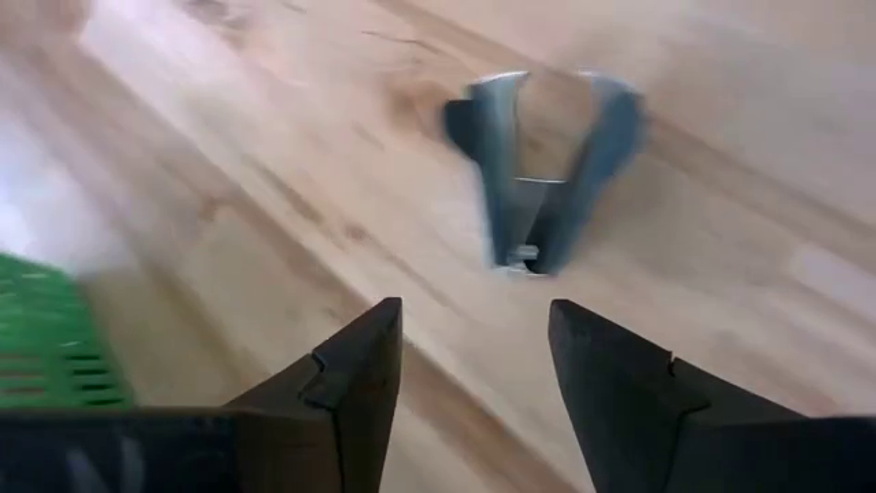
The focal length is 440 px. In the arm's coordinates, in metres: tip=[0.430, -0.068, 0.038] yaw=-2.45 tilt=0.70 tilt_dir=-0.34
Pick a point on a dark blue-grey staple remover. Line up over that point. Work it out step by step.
Dark blue-grey staple remover: at (539, 207)
Going straight down, the gripper lands at: (512, 333)
Gap right in the picture ≈ 0.013 m
Gap up in the picture ≈ 0.035 m
Picture right, in the arm's axes = (cos(yaw), sin(yaw)) = (cos(-2.45), sin(-2.45)) = (-0.770, -0.638)
Picture up, in the arm's axes = (-sin(yaw), cos(yaw)) = (0.638, -0.770)
Move = gap right × picture right + gap up × picture up = 0.013 × (-0.770, -0.638) + 0.035 × (0.638, -0.770) = (0.012, -0.035) m
Goal = tip + move = (0.430, -0.068) + (0.012, -0.035) = (0.442, -0.103) m
Distance to move = √(0.012² + (-0.035)²) = 0.037 m
Lined up to begin with (within 0.02 m)? 0.037 ≥ 0.02, so no
